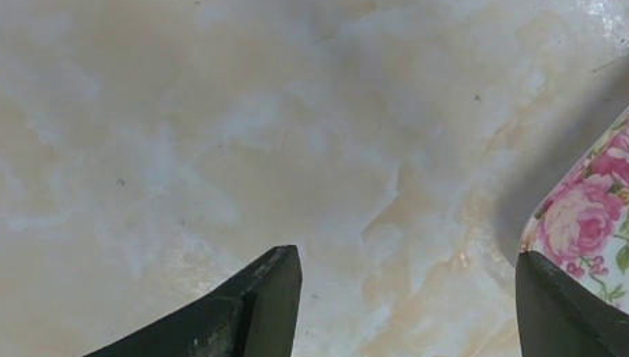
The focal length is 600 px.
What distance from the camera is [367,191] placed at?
0.642ft

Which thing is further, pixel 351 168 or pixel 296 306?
pixel 351 168

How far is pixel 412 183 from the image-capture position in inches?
7.65

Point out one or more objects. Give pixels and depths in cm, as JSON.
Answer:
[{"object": "table", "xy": [154, 67], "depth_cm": 19.1}]

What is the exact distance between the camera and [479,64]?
184 millimetres

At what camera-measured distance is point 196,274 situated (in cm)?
20.6

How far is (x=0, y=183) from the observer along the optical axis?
0.203m

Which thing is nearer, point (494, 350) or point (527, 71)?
point (527, 71)

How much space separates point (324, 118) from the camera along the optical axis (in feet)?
0.628

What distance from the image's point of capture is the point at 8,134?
199 mm

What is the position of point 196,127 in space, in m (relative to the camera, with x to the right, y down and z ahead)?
(-0.036, -0.016, 0.195)

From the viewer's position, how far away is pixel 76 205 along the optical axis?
203 mm

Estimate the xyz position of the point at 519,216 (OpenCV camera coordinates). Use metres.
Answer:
(0.069, 0.013, 0.194)

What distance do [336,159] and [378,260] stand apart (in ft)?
0.122

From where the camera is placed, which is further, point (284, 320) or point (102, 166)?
point (102, 166)

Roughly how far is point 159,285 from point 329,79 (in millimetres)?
89

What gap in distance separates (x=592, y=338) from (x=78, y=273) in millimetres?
172

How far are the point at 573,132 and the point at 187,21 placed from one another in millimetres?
126
